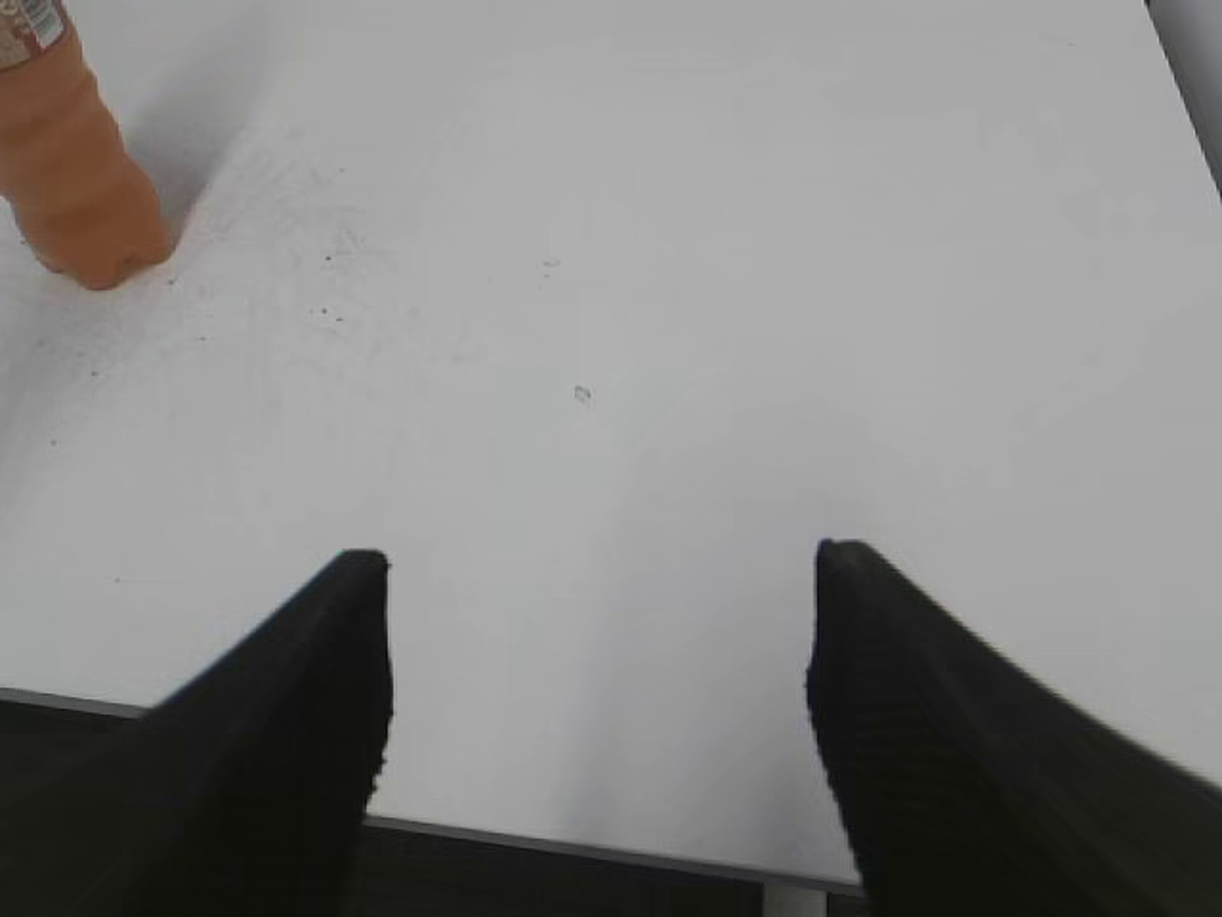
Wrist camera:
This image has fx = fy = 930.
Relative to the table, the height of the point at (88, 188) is 2.0in.
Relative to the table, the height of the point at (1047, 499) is 0.0in.
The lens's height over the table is 12.9in.
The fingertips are 8.5in off the table.
